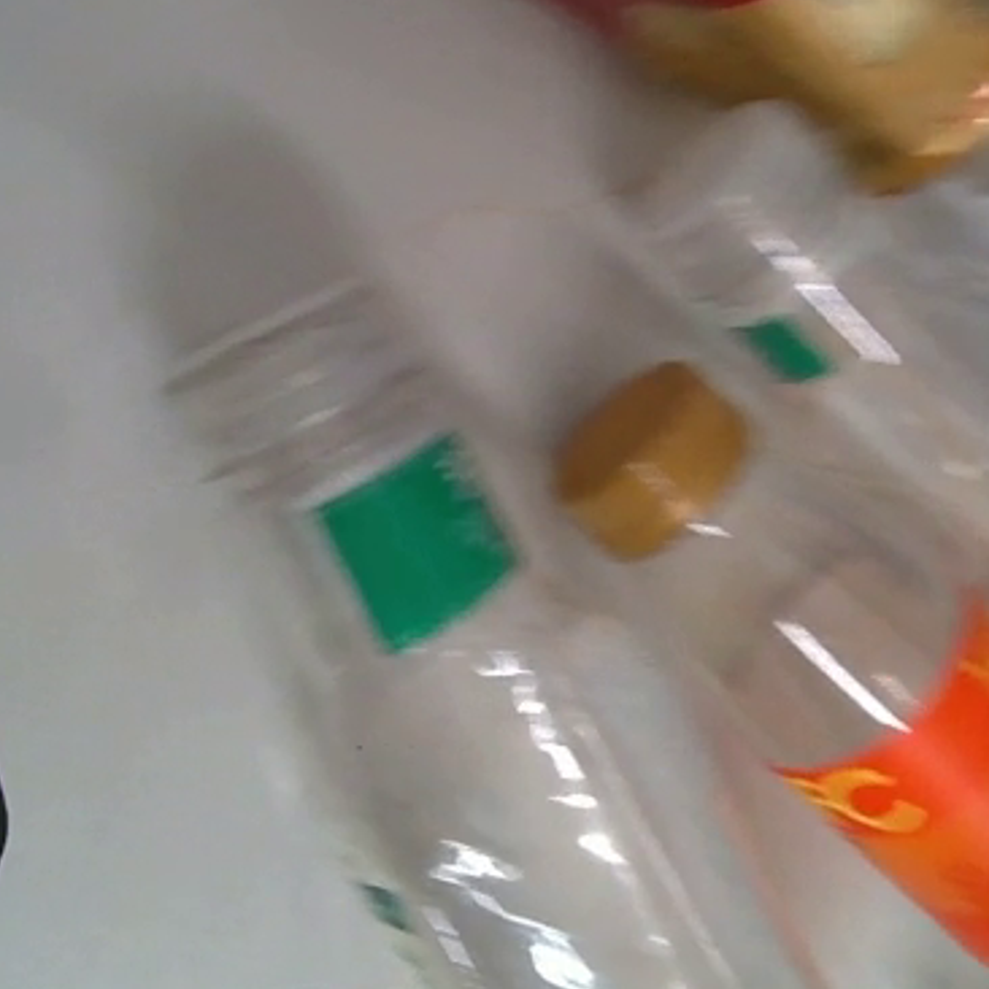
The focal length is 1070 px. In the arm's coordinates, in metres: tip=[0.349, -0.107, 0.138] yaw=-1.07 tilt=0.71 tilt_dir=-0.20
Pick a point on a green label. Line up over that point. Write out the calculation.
Green label: at (422, 541)
Where the gripper would land: (211, 610)
Offset right in the image ≈ 0.023 m
Offset up in the image ≈ 0.015 m
Image right, in the arm's axes = (cos(yaw), sin(yaw)) = (cos(-1.07), sin(-1.07)) = (0.480, -0.877)
Image up, in the arm's axes = (-sin(yaw), cos(yaw)) = (0.877, 0.480)
Move = offset right · image right + offset up · image up = 0.023 · (0.480, -0.877) + 0.015 · (0.877, 0.480) = (0.024, -0.013) m
New position = tip + move = (0.349, -0.107) + (0.024, -0.013) = (0.373, -0.120) m
Length of the move = √(0.024² + (-0.013)²) = 0.027 m
Lined up before the move (within 0.02 m)? 0.027 ≥ 0.02, so no
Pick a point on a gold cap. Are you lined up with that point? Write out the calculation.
Gold cap: at (649, 460)
Where the gripper would land: (211, 610)
Offset right in the image ≈ 0.071 m
Offset up in the image ≈ 0.027 m
Image right, in the arm's axes = (cos(yaw), sin(yaw)) = (cos(-1.07), sin(-1.07)) = (0.480, -0.877)
Image up, in the arm's axes = (-sin(yaw), cos(yaw)) = (0.877, 0.480)
Move = offset right · image right + offset up · image up = 0.071 · (0.480, -0.877) + 0.027 · (0.877, 0.480) = (0.058, -0.049) m
New position = tip + move = (0.349, -0.107) + (0.058, -0.049) = (0.407, -0.156) m
Length of the move = √(0.058² + (-0.049)²) = 0.076 m
Lined up (within 0.02 m)? 0.076 ≥ 0.02, so no
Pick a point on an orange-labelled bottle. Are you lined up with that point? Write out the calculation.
Orange-labelled bottle: at (939, 784)
Where the gripper would land: (211, 610)
Offset right in the image ≈ 0.126 m
Offset up in the image ≈ -0.036 m
Image right, in the arm's axes = (cos(yaw), sin(yaw)) = (cos(-1.07), sin(-1.07)) = (0.480, -0.877)
Image up, in the arm's axes = (-sin(yaw), cos(yaw)) = (0.877, 0.480)
Move = offset right · image right + offset up · image up = 0.126 · (0.480, -0.877) + (-0.036) · (0.877, 0.480) = (0.029, -0.128) m
New position = tip + move = (0.349, -0.107) + (0.029, -0.128) = (0.378, -0.235) m
Length of the move = √(0.029² + (-0.128)²) = 0.131 m
Lined up (within 0.02 m)? 0.131 ≥ 0.02, so no
